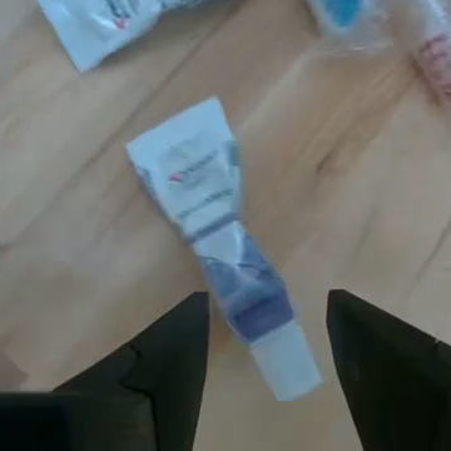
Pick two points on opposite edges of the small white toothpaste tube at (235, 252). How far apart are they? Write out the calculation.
True size: about 10.1 cm
Edge pixels: (169, 119), (306, 393)
Size in pixels = sqrt((306 - 169)^2 + (393 - 119)^2) = 306 px
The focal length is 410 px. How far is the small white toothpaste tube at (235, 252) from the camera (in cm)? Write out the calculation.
Depth = focal length * true size / size in pixels = 410 * 10.1 / 306 = 13.5 cm
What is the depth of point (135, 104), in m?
0.154
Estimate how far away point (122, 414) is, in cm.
4.5
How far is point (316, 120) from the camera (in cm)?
16.4
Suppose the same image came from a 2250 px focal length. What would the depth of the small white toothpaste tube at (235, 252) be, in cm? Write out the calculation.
Depth = focal length * true size / size in pixels = 2250 * 10.1 / 306 = 74.3 cm
